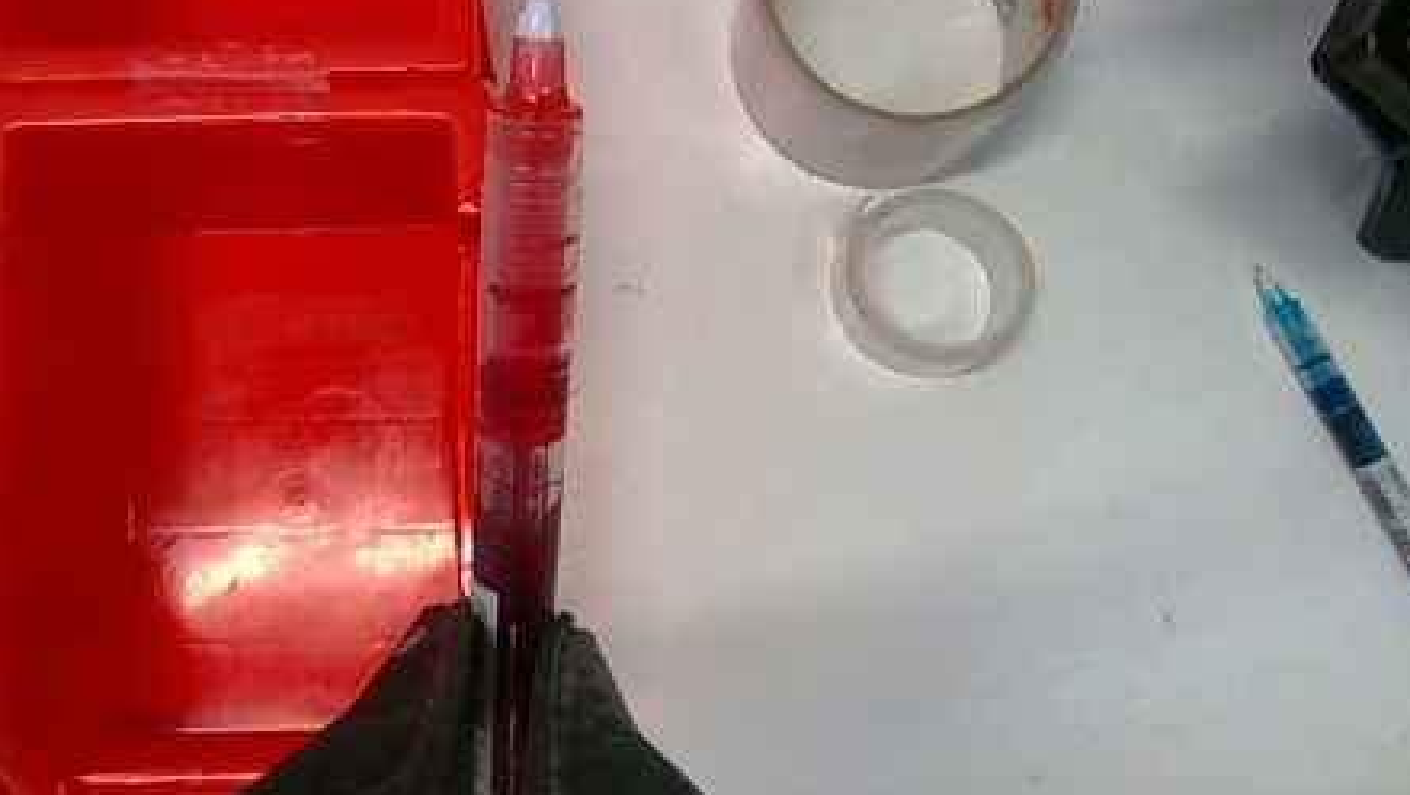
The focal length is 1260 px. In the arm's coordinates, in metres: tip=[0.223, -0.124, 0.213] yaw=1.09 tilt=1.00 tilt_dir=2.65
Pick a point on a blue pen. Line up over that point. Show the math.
Blue pen: at (1341, 411)
Spot straight below the gripper: (528, 651)
Error right in the picture ≈ 0.227 m
Error up in the picture ≈ 0.068 m
Picture right, in the arm's axes = (cos(yaw), sin(yaw)) = (cos(1.09), sin(1.09)) = (0.462, 0.887)
Picture up, in the arm's axes = (-sin(yaw), cos(yaw)) = (-0.887, 0.462)
Move = error right · picture right + error up · picture up = 0.227 · (0.462, 0.887) + 0.068 · (-0.887, 0.462) = (0.045, 0.233) m
Goal = tip + move = (0.223, -0.124) + (0.045, 0.233) = (0.268, 0.109) m
Distance to move = √(0.045² + 0.233²) = 0.237 m
Already lined up (within 0.02 m)? 0.237 ≥ 0.02, so no
